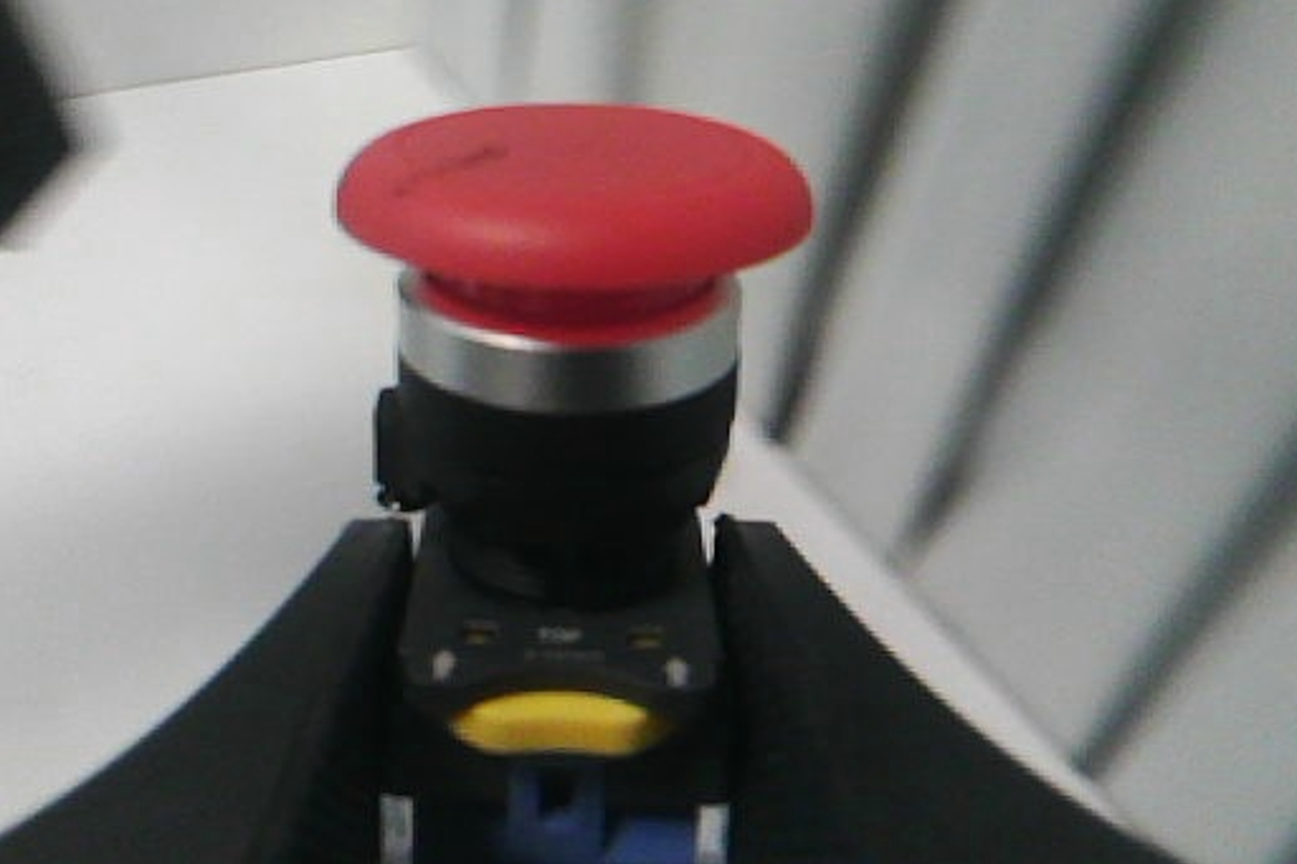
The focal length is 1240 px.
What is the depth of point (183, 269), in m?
0.708
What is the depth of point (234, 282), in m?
0.707
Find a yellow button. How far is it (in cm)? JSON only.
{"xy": [540, 720], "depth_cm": 8.7}
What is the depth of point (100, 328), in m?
0.662
